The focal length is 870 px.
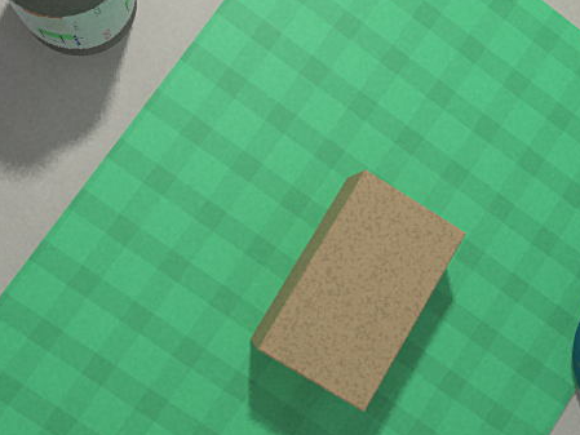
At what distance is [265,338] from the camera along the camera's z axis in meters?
0.392

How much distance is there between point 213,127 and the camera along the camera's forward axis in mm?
442

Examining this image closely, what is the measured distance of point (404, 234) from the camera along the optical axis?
40.0 cm

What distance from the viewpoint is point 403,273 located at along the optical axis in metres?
0.400

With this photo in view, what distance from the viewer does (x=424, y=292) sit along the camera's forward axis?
1.314 feet

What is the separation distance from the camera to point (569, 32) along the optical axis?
1.527 feet

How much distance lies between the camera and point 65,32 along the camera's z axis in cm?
39.2

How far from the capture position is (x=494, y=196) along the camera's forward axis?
457 mm
